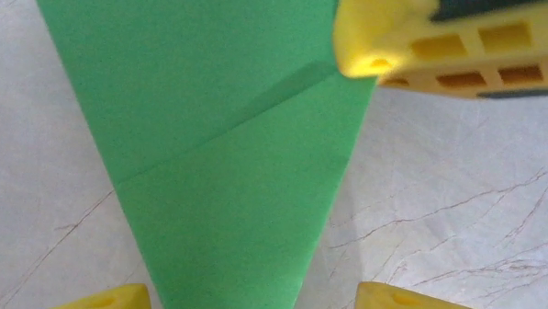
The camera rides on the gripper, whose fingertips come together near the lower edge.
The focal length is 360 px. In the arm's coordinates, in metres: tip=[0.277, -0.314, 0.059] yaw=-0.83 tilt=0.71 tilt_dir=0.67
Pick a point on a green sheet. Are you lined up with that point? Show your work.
Green sheet: at (224, 117)
Going straight down, the gripper lands at: (249, 297)
Error right in the picture ≈ -0.007 m
Error up in the picture ≈ 0.053 m
Picture right, in the arm's axes = (cos(yaw), sin(yaw)) = (cos(-0.83), sin(-0.83)) = (0.675, -0.738)
Picture up, in the arm's axes = (-sin(yaw), cos(yaw)) = (0.738, 0.675)
Move = error right × picture right + error up × picture up = -0.007 × (0.675, -0.738) + 0.053 × (0.738, 0.675) = (0.034, 0.041) m
New position = tip + move = (0.277, -0.314) + (0.034, 0.041) = (0.311, -0.273) m
Length of the move = √(0.034² + 0.041²) = 0.053 m
Lined up (within 0.02 m)? 0.053 ≥ 0.02, so no
